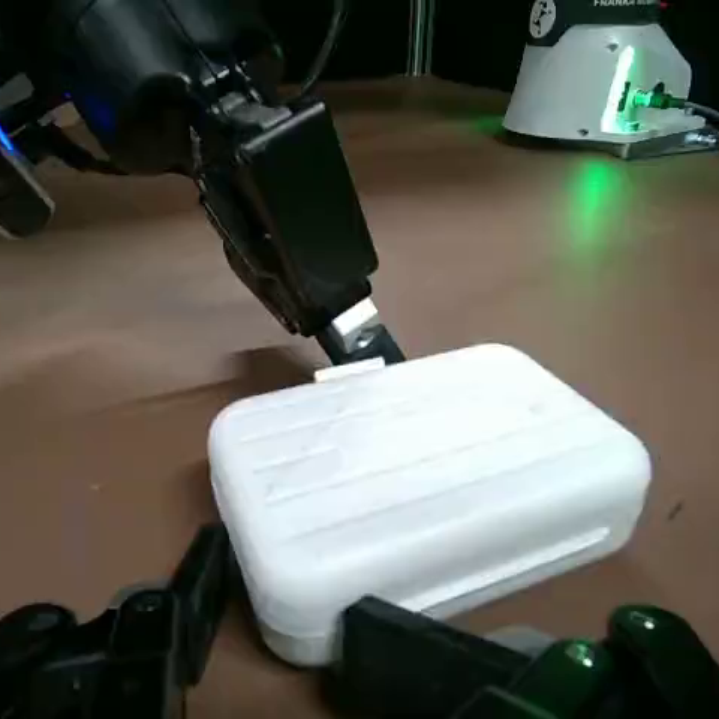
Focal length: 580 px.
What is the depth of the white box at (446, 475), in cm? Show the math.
True size ~ 10.1 cm
Endpoints: (234, 549), (611, 419)
Apparent size = sqrt((611 - 234)**2 + (549 - 419)**2) = 399 px
Depth = focal length * true size / apparent size = 580 * 10.1 / 399 = 14.7 cm
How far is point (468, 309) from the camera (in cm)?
30.0
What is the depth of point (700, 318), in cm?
28.8
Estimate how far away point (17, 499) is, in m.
0.19
